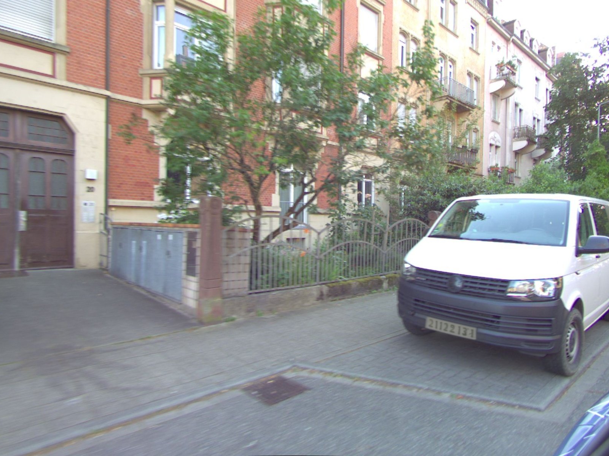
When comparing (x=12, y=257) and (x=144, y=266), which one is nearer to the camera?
(x=144, y=266)

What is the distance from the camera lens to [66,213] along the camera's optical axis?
9.41 meters

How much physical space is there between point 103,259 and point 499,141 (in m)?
27.2

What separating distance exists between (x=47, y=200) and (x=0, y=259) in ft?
5.34

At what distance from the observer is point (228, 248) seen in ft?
19.2

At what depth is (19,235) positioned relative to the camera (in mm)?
8769

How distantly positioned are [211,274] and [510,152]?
29.4 metres

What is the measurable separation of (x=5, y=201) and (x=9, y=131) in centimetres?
156

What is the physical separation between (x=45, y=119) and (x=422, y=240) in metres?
9.31

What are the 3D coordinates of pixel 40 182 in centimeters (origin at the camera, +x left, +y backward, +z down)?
(643, -907, -107)

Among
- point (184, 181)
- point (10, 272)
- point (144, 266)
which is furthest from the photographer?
point (10, 272)

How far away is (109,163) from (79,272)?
2.89m

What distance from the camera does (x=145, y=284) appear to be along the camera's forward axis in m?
7.12

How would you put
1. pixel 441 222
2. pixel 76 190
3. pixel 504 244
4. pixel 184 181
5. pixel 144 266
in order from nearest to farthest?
pixel 504 244
pixel 441 222
pixel 184 181
pixel 144 266
pixel 76 190

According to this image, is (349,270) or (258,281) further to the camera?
(349,270)

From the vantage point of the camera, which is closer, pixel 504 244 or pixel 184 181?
pixel 504 244

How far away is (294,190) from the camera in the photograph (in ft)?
50.1

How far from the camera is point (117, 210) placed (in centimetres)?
1015

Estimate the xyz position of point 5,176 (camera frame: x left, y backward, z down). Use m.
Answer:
(6.92, -8.59, -1.14)

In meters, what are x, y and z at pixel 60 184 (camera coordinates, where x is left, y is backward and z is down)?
(6.13, -9.36, -1.04)

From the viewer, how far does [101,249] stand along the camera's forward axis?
31.7ft

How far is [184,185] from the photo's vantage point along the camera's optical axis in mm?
6681

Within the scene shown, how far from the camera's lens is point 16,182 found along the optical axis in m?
8.71
